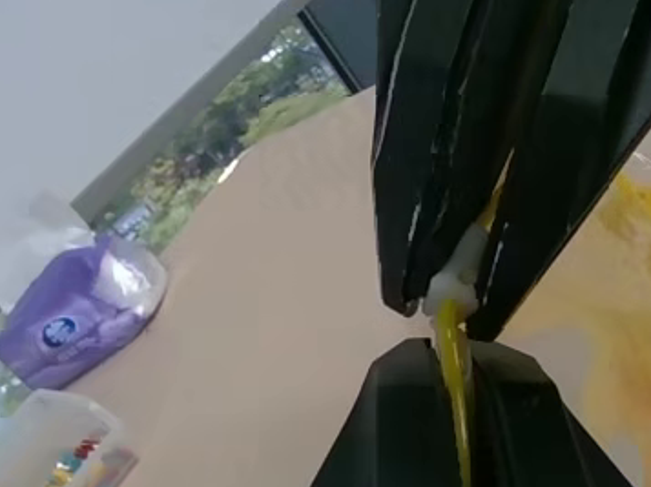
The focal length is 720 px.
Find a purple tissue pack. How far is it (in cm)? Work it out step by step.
Location: (93, 298)
Opposite edges: (16, 375), (142, 249)
Size in pixels = √((142 - 16)² + (375 - 249)²) = 178 px
True size ≈ 13.7 cm
Distance from the camera = focal length · true size / size in pixels = 720 · 13.7 / 178 = 55.4 cm
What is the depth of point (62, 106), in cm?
77.4
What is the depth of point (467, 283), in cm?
8.3
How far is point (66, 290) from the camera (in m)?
0.55
